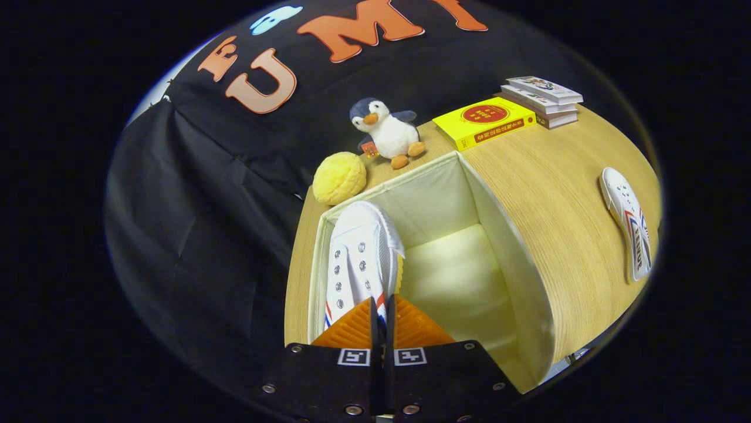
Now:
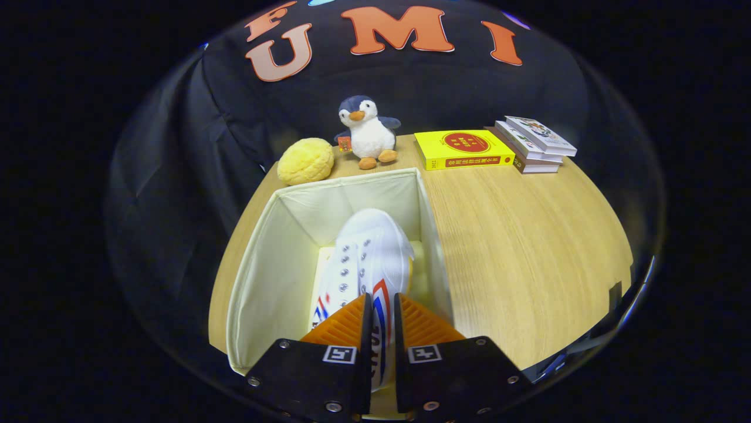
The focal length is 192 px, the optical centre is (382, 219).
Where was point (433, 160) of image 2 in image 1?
[462, 139]
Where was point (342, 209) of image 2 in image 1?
[396, 212]
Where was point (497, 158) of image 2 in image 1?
[521, 121]
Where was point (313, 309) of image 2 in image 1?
hidden
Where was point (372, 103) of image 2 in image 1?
[380, 103]
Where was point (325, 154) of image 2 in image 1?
[356, 165]
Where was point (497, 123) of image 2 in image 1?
[503, 88]
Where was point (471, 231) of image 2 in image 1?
[527, 201]
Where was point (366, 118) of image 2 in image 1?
[381, 119]
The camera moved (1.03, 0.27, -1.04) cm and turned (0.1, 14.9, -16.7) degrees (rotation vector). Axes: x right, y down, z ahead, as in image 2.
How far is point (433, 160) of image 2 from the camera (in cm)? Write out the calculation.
Match in image 1: (462, 139)
Lens distortion: too large to triangulate
Estimated depth: about 43.7 cm
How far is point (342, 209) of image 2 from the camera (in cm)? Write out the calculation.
Match in image 1: (396, 212)
Lens distortion: small
Corrected for the turn = (396, 212) rotated by (-0.1, -14.9, 16.7) degrees = (348, 209)
Disparity in x = 348 - 342 = 6 px, too small to triangulate
Estimated depth: about 25.4 cm
